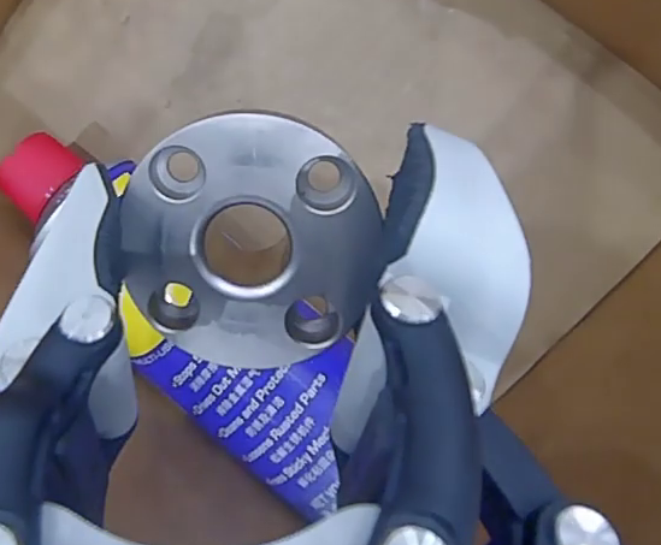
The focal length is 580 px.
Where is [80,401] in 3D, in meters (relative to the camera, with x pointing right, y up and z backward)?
(-0.038, -0.020, -0.084)

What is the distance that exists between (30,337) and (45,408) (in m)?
0.01

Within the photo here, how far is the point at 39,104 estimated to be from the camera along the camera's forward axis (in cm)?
25.4

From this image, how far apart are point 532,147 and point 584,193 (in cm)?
2.8

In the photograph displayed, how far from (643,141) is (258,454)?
19.7 cm

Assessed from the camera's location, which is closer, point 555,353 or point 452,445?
point 452,445

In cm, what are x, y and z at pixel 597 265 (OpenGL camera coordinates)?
(10.9, 0.3, -26.0)

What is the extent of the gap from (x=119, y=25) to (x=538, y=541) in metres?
0.25

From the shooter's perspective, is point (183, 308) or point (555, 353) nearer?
point (183, 308)

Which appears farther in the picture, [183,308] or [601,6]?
[601,6]

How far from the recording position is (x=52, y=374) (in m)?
0.08

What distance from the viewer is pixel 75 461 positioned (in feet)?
0.27

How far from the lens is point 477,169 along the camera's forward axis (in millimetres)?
99

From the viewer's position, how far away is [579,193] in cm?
25.3

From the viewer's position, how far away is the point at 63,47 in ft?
0.81

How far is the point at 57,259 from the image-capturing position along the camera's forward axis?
0.09m

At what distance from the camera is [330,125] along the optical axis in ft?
0.82

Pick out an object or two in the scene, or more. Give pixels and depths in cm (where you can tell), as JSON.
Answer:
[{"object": "blue spray can", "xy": [258, 407], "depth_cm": 21.5}, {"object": "round metal flange", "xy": [236, 250]}]
